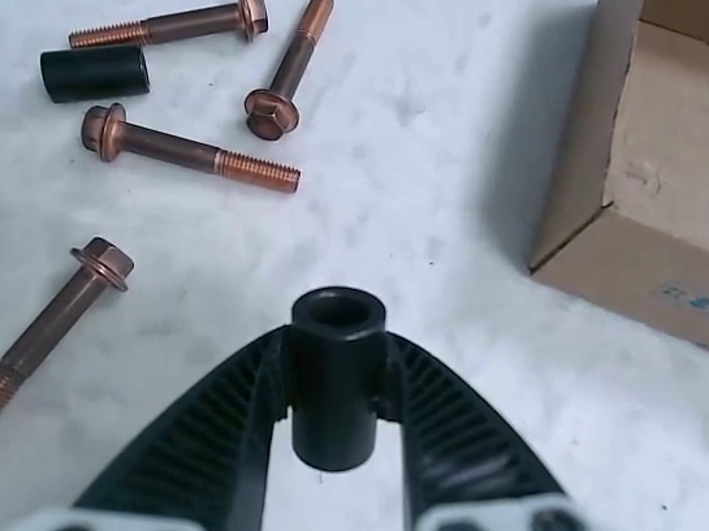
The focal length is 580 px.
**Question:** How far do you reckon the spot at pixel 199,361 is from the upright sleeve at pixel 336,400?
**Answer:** 70 mm

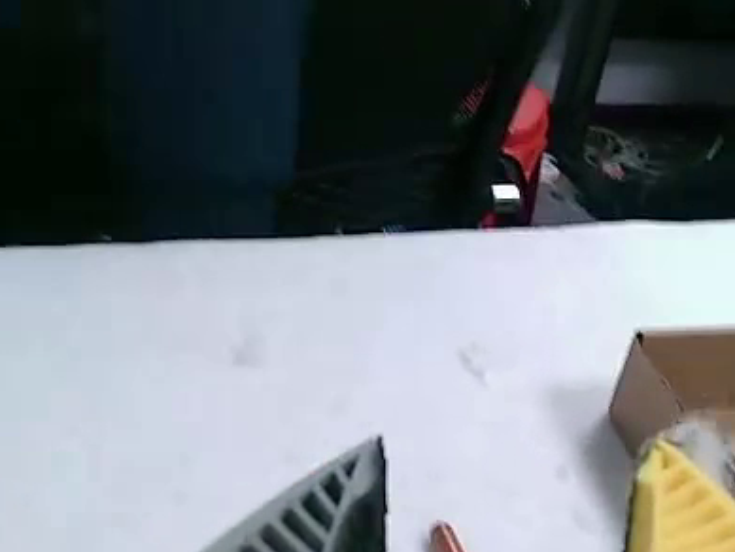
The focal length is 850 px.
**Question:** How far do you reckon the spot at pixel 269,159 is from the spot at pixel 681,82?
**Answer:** 1929 mm

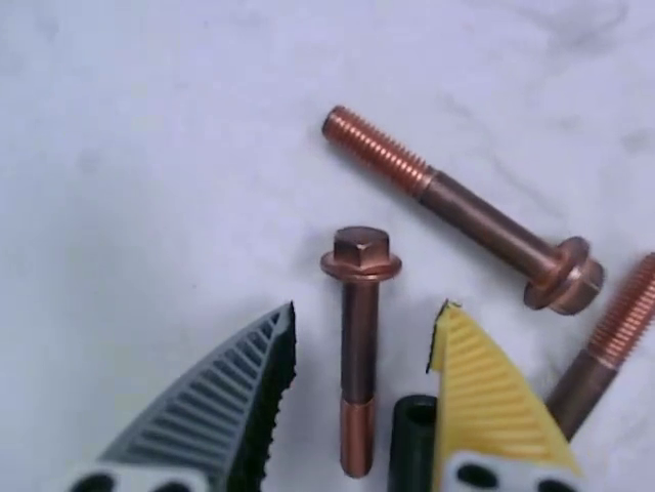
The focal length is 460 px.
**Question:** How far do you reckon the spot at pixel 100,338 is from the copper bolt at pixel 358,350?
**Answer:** 81 mm

